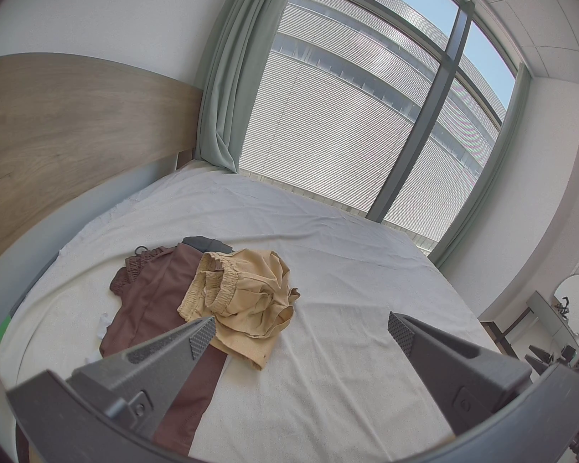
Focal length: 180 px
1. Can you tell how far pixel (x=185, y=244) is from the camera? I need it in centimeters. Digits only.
46.7
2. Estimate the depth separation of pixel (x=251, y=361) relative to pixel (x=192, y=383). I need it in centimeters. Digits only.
7.6
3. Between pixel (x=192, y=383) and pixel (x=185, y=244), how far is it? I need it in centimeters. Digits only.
33.6
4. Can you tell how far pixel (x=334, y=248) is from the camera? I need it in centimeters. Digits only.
87.0
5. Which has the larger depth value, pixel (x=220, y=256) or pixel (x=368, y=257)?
pixel (x=368, y=257)
